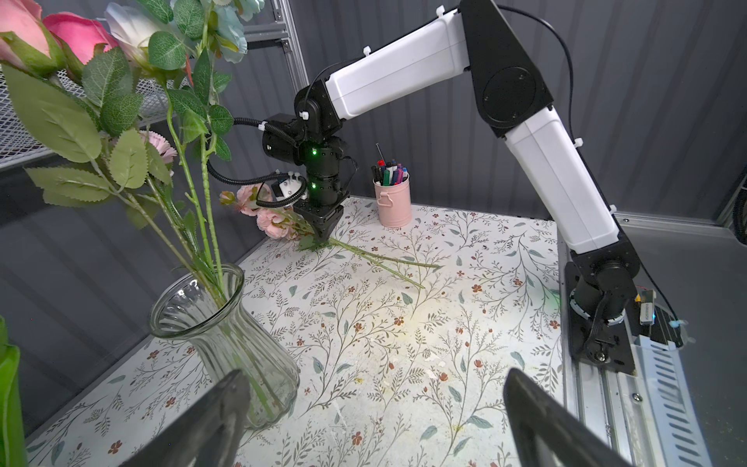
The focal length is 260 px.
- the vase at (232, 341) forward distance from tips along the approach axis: 15 cm
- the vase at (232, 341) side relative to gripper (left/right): left
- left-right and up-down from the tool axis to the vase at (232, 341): 16 cm to the left and 15 cm down
